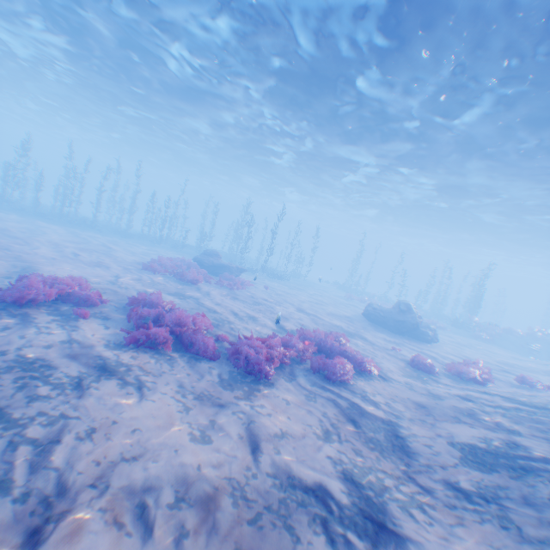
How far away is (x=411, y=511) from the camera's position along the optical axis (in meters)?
4.18

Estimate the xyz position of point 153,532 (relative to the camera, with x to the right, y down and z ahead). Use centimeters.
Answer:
(-135, 286, 306)

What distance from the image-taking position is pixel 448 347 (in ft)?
61.2

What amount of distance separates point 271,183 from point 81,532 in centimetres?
4330

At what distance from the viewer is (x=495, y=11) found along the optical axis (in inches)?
354

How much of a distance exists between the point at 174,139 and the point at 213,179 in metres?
19.3

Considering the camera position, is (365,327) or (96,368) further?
(365,327)

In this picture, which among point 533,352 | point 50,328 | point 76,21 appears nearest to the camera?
point 50,328

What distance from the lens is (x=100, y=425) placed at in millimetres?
4285

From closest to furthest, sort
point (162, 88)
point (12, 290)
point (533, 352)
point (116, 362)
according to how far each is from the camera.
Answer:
1. point (116, 362)
2. point (12, 290)
3. point (162, 88)
4. point (533, 352)

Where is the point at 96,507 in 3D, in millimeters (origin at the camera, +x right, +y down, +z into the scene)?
(-2048, 2670, 3158)

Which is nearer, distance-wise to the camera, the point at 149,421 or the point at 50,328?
the point at 149,421

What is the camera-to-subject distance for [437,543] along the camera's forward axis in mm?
3707

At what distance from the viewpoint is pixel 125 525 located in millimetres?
3059

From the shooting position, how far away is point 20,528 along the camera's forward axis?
2.79 metres

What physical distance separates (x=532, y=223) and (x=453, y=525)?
34459 mm

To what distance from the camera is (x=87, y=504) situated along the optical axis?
3.17m

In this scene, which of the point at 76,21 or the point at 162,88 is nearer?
the point at 76,21

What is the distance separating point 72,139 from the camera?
5328 centimetres

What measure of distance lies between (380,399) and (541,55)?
13539 mm

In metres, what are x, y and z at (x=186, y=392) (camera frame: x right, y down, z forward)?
(-1.84, 2.45, 5.74)

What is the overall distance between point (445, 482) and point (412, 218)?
4070cm

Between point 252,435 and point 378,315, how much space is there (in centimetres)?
1673
